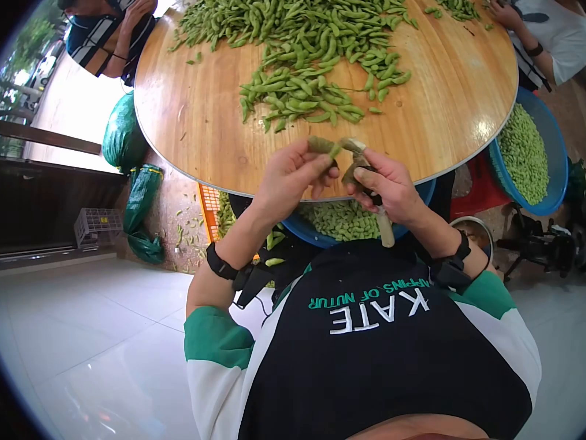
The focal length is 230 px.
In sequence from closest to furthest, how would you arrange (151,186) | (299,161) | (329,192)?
(299,161)
(329,192)
(151,186)

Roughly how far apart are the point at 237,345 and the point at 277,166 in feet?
0.738

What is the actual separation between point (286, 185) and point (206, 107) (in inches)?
11.99

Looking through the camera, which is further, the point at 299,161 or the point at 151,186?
the point at 151,186

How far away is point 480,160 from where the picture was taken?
541mm

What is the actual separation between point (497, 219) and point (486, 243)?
0.211m

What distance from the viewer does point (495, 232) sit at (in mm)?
918

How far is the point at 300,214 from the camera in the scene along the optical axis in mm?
580

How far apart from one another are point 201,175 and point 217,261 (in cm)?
19.3

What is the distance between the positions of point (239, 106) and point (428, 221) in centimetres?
38.9

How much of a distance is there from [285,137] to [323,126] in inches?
2.67

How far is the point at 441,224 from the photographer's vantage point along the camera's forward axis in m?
0.271

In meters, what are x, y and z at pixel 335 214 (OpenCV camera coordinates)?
(0.099, -0.013, 0.519)

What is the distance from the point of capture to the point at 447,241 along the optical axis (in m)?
0.273

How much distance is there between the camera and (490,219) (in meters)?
0.928

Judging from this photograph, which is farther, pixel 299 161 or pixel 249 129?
pixel 249 129

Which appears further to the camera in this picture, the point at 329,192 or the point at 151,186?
the point at 151,186

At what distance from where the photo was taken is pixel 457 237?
0.276 metres

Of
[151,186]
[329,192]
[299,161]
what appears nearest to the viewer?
[299,161]

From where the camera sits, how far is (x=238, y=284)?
31.3cm

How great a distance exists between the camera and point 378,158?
0.873ft

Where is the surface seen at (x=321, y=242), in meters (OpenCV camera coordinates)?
(0.062, 0.050, 0.494)

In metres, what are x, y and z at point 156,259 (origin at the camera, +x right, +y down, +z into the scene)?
(-0.891, 0.260, 1.249)
